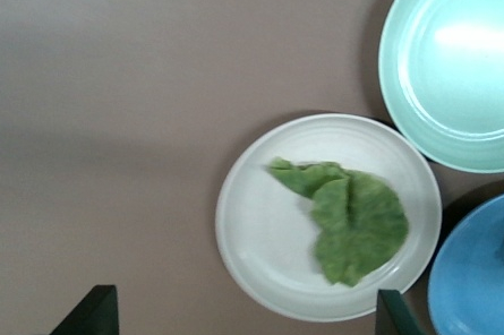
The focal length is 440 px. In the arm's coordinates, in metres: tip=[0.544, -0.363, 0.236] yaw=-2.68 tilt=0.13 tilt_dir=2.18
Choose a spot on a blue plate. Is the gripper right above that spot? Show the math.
Blue plate: pixel (480, 315)
Spot straight below the gripper: (258, 161)
Error right in the picture ≈ 0.215 m
Error up in the picture ≈ -0.166 m
Picture right, in the arm's axes = (cos(yaw), sin(yaw)) = (cos(-2.68), sin(-2.68)) = (-0.895, -0.445)
Picture up, in the arm's axes = (-sin(yaw), cos(yaw)) = (0.445, -0.895)
Move = error right * picture right + error up * picture up = 0.215 * (-0.895, -0.445) + (-0.166) * (0.445, -0.895) = (-0.266, 0.053) m
Target = tip + move = (0.544, -0.363) + (-0.266, 0.053) = (0.278, -0.310) m
Distance to move = sqrt((-0.266)^2 + 0.053^2) = 0.271 m
Lined up (within 0.02 m)? 0.271 >= 0.02, so no
